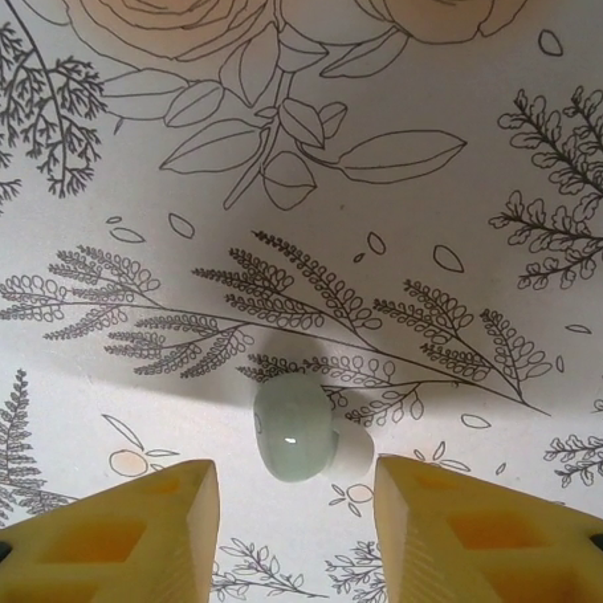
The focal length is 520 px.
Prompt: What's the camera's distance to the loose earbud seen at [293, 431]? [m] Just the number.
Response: 0.098

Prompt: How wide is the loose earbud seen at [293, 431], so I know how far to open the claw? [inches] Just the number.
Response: 0.9

